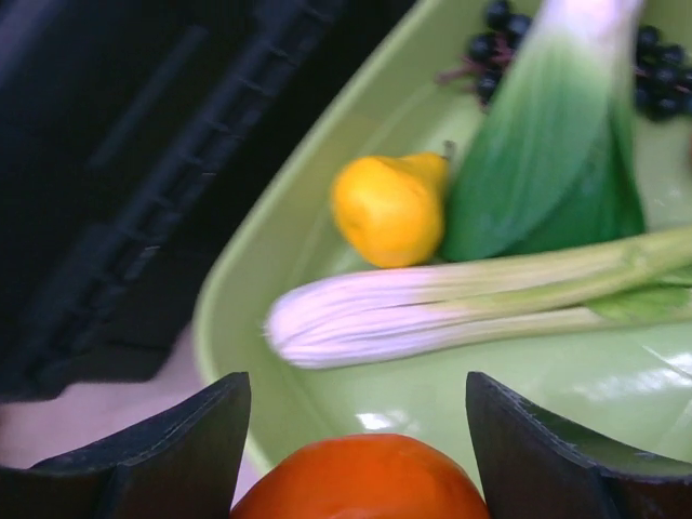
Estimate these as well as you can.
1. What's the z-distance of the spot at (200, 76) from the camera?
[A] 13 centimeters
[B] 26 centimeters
B
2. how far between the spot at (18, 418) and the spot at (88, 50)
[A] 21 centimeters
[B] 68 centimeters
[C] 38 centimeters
C
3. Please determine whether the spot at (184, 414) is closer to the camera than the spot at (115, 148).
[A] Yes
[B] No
A
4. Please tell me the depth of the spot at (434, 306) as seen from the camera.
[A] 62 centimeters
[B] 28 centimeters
B
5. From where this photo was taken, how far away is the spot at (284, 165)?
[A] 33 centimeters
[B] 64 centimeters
A
